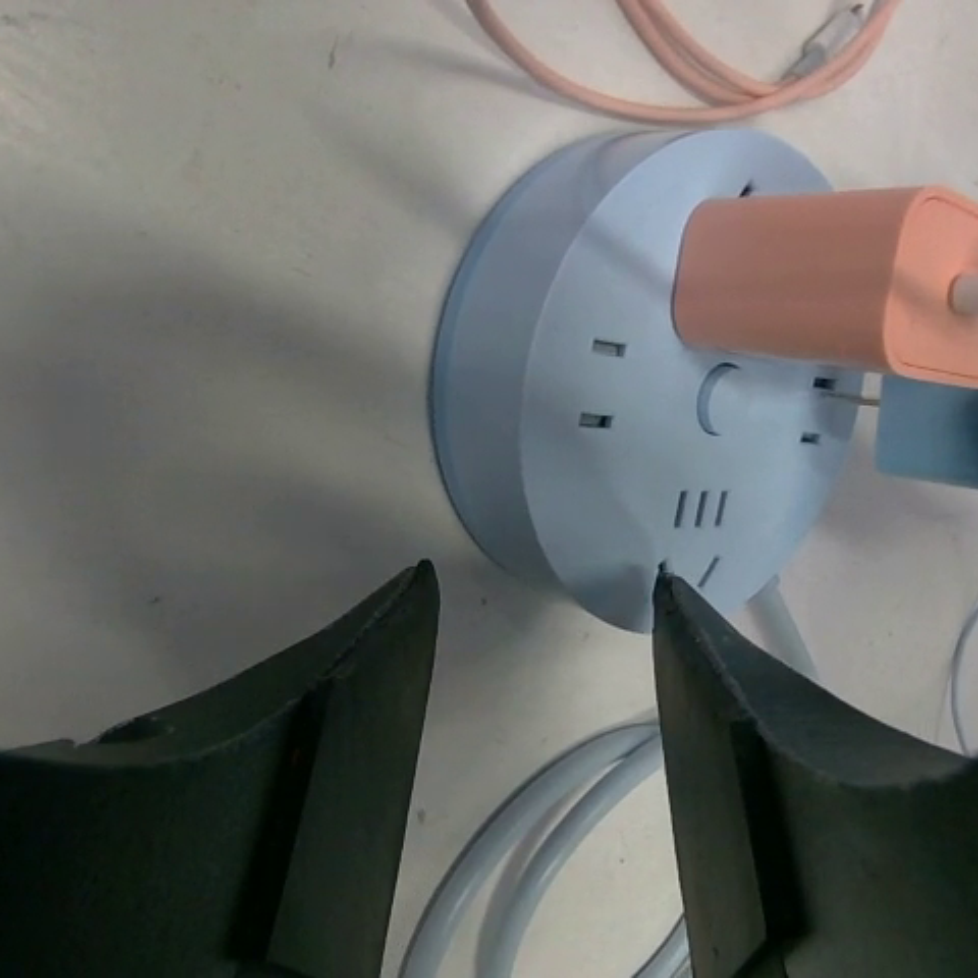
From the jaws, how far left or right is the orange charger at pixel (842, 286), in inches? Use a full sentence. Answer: To be in line with the orange charger at pixel (842, 286), the fingertips should slide 1.8 in right.
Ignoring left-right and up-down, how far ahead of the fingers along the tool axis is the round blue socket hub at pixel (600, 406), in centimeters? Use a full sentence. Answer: Along where the gripper points, the separation between its tips and the round blue socket hub at pixel (600, 406) is 2.1 cm.
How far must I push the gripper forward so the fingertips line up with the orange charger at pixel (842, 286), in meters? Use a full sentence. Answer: For the fingertips to be even with the orange charger at pixel (842, 286), the arm must advance 0.020 m.
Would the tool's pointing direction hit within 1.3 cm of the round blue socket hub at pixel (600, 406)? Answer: nope
